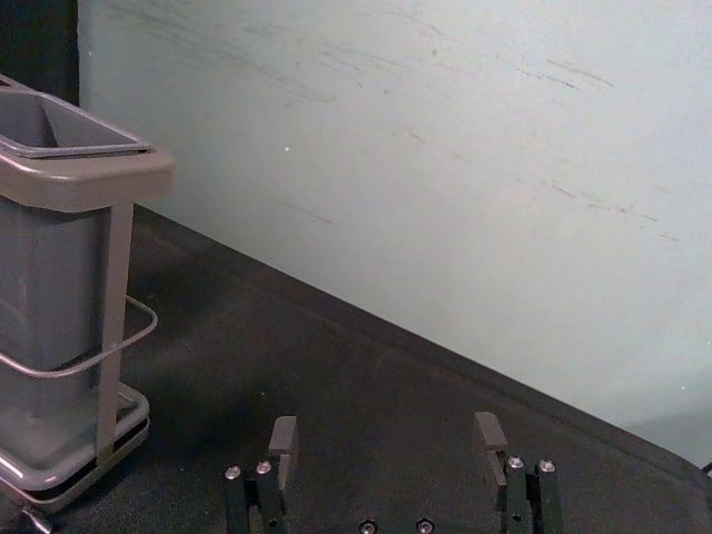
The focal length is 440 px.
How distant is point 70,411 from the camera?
21.6 cm

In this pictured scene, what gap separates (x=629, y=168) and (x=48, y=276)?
0.657 meters

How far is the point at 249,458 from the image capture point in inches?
10.11

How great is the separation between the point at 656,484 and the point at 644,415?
0.422 meters

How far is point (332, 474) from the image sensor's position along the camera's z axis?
26.3 centimetres

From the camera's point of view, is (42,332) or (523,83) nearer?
(42,332)

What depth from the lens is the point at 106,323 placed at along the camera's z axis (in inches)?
7.07

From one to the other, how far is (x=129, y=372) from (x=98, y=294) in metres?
0.129

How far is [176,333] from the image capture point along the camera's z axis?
329 mm

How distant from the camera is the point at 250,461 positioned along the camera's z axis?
0.255 m

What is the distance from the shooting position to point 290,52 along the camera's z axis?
66.9 cm

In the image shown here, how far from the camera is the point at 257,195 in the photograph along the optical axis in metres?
0.773

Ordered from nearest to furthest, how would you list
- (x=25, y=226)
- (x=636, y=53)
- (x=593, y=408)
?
1. (x=25, y=226)
2. (x=636, y=53)
3. (x=593, y=408)

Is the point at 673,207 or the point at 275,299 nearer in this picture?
the point at 275,299

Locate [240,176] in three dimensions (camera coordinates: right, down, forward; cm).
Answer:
(-20.1, -16.2, 77.0)

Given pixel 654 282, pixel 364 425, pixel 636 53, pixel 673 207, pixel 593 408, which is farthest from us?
pixel 593 408

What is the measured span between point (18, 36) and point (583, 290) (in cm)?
98.8

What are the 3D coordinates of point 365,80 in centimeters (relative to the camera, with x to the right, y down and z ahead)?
(1.5, -27.9, 65.0)

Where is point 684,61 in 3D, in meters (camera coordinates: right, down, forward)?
(0.400, -0.251, 0.528)

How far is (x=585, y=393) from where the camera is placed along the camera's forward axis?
0.716 m

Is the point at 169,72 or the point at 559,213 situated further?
the point at 169,72

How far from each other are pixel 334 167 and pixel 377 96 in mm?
130

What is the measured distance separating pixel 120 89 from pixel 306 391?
0.733m
